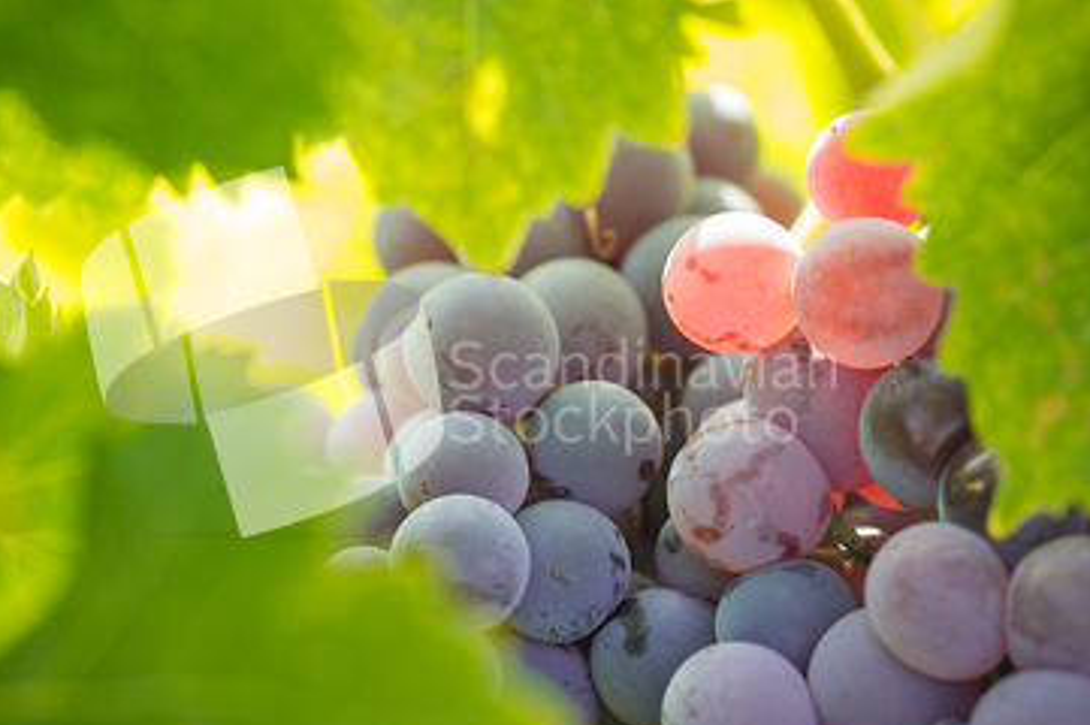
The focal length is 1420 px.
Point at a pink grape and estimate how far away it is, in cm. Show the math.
Pixel: (750, 496)
Edge pixels: (671, 475), (831, 521)
Apparent size = √((831 − 671)² + (521 − 475)²) = 166 px
Physical size ≈ 1.5 cm
Distance = focal length × physical size ÷ apparent size = 1420 × 1.5 ÷ 166 = 12.8 cm
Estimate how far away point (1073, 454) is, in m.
0.082
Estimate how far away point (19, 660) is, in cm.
7.3
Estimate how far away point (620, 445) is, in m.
0.139
